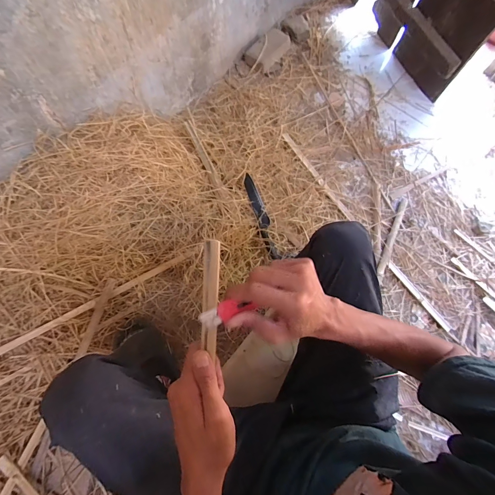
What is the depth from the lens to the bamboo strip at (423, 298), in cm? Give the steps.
Edge pixels: (389, 263), (450, 331)
Physical size parallel to the image plane ≈ 31.4 cm
Size in the image = √((450 - 389)² + (331 - 263)²) = 91 px
Focal length ≈ 290 px
Depth = focal length × physical size / size in the image = 290 × 31.4 / 91 = 100.1 cm
